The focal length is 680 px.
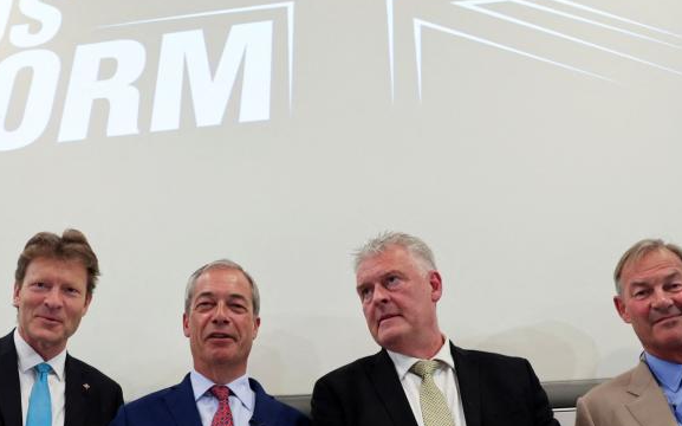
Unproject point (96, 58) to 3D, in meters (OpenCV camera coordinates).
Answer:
(-1.05, -0.66, 2.89)

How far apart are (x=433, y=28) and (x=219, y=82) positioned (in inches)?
34.6

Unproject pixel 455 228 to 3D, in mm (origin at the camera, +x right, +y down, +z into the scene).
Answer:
(398, 58, 2403)

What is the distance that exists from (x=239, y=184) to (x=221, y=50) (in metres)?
0.64

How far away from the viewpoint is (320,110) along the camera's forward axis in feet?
8.69

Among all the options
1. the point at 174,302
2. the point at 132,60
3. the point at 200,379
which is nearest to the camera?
the point at 200,379

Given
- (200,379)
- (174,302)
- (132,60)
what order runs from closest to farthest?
(200,379), (174,302), (132,60)

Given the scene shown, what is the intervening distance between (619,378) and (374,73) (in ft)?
4.64

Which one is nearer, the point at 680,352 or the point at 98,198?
the point at 680,352

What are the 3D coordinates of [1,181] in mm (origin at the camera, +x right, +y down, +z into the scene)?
(-1373, -126, 2698)

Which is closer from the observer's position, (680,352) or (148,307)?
(680,352)

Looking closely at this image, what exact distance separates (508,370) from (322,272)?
2.57ft

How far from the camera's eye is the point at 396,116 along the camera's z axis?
8.51 feet

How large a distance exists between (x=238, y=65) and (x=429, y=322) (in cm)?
145

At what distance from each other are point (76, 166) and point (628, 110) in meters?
2.10

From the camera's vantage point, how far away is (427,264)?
1989 mm

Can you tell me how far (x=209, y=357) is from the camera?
6.03 feet

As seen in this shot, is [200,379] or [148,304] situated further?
[148,304]

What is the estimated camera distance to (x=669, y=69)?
2576 mm

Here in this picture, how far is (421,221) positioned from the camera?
7.95 feet

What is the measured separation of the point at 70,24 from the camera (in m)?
3.00

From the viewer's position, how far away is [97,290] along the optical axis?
8.12 feet

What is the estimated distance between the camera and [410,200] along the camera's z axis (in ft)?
8.08
